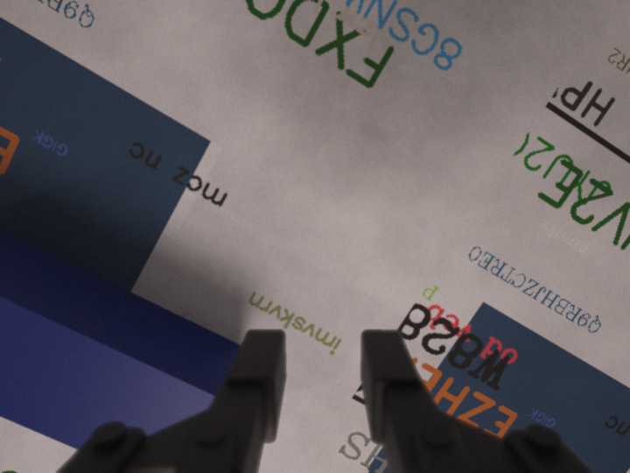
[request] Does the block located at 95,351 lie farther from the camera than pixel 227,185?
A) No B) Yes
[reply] A)
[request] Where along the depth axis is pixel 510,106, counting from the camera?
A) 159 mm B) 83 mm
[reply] A)
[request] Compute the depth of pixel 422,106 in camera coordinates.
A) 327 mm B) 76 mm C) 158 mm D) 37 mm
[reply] C)
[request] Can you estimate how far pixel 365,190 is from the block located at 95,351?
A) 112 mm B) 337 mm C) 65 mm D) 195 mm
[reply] A)
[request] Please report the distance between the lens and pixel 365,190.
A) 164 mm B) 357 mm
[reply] A)
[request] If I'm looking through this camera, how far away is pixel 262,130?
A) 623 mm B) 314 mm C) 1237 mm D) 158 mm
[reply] D)
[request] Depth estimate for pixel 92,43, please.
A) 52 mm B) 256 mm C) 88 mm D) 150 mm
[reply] D)
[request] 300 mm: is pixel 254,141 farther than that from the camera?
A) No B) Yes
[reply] A)
